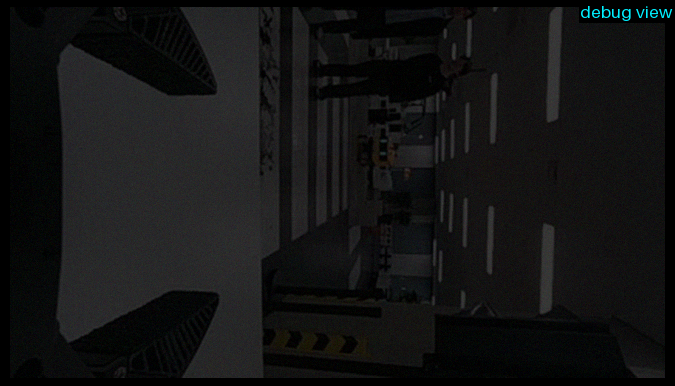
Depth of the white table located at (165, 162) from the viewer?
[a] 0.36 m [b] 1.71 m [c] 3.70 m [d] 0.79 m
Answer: [a] 0.36 m
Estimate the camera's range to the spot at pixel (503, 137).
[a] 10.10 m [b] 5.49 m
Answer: [b] 5.49 m
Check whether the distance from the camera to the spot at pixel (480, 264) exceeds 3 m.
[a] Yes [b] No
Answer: [a] Yes
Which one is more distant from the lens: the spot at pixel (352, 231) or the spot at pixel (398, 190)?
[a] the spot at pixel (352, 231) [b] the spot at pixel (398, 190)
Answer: [b] the spot at pixel (398, 190)
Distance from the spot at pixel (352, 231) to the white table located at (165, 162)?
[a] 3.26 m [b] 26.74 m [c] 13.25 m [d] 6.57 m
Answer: [d] 6.57 m
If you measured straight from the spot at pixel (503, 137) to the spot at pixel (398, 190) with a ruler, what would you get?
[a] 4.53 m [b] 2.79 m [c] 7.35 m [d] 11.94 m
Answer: [a] 4.53 m
